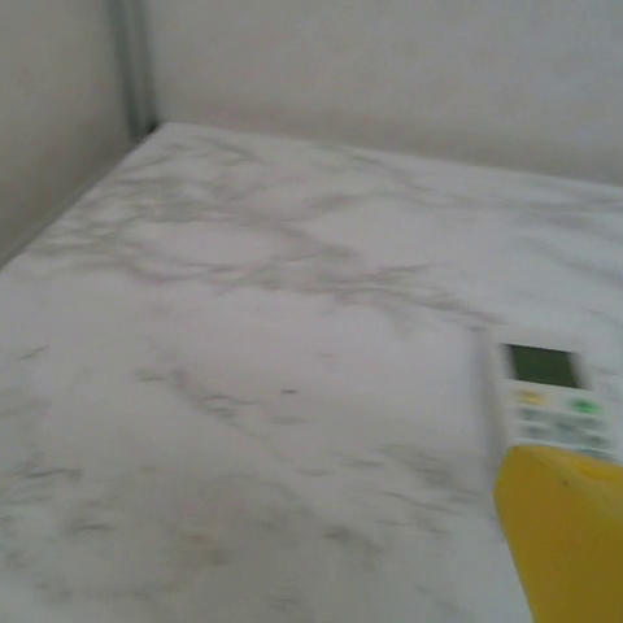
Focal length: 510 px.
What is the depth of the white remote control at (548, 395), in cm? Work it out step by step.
True size ≈ 5.4 cm
Endpoints: (491, 400), (596, 391)
Apparent size = sqrt((596 - 491)^2 + (400 - 391)^2) = 105 px
Depth = focal length * true size / apparent size = 510 * 5.4 / 105 = 26.2 cm
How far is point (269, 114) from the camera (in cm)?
54.0
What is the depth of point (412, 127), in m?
0.495
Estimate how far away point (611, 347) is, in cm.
30.4
